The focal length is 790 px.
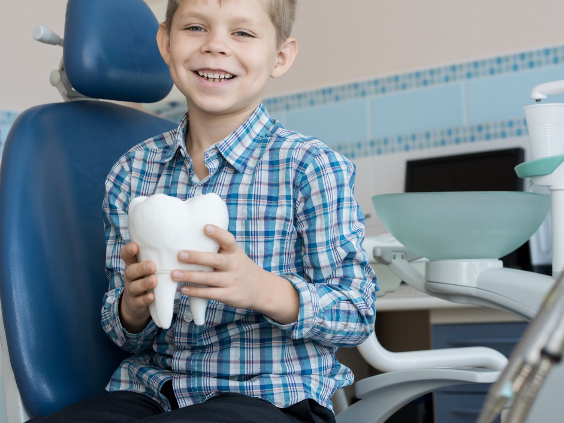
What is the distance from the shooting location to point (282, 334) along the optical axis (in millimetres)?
992

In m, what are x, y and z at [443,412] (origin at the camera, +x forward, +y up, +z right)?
(2.05, -0.52, 0.42)

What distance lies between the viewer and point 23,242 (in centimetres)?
112

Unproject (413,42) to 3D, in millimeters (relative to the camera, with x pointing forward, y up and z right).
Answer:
(2675, 570, 444)

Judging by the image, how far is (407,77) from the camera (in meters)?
2.69

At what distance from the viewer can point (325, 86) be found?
289 cm

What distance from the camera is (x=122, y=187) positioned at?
1.17m

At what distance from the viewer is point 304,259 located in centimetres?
102

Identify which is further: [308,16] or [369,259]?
[308,16]

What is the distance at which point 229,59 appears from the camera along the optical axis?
1.04m

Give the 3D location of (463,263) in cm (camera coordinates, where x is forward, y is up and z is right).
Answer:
(106, -7, 24)

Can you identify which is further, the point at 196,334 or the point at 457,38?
the point at 457,38

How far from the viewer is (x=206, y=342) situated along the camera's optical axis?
1.01m

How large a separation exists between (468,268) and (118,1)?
686mm

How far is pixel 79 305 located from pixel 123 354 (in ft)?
0.35

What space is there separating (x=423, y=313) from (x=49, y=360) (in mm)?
1471

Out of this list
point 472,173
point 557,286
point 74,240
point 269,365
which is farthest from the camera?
point 472,173

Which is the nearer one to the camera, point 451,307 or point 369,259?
point 369,259

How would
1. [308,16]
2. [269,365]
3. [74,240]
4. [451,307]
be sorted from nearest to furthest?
[269,365] → [74,240] → [451,307] → [308,16]

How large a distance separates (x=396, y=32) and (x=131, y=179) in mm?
1766

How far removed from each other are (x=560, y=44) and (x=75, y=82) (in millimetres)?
1659

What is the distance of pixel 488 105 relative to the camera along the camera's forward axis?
2507mm

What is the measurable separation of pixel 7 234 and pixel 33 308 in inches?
4.5
